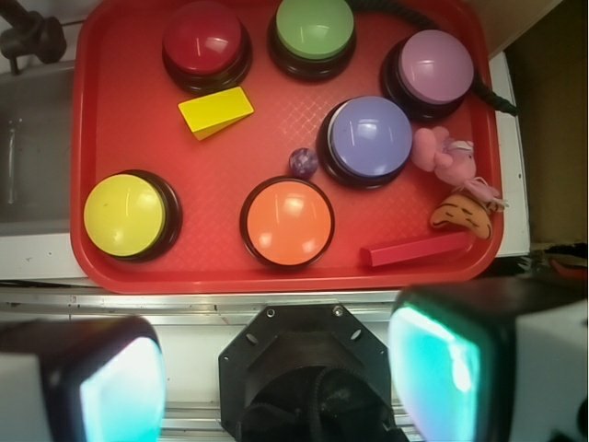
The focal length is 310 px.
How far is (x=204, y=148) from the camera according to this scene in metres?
0.289

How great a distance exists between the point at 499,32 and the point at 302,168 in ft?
0.797

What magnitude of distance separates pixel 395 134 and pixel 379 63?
0.304ft

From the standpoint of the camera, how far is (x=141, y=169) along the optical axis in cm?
28.6

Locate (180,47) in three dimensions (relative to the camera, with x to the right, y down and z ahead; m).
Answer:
(-0.088, -0.159, 0.262)

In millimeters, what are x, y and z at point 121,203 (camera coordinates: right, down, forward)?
(-134, -19, 253)

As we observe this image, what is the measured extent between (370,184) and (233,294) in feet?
0.528

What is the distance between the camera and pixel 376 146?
258 millimetres

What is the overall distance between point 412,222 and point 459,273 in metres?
0.064

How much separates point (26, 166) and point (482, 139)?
18.05 inches

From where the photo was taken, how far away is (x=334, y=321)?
270 millimetres

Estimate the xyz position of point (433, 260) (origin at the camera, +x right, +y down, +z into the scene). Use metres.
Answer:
(0.147, 0.033, 0.286)

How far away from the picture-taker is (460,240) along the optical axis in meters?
0.263

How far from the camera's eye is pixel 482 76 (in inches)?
11.55

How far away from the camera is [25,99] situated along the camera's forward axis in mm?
287

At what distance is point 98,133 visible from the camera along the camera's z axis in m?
0.286

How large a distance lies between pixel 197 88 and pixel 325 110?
0.408 ft

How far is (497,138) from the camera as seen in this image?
287 millimetres
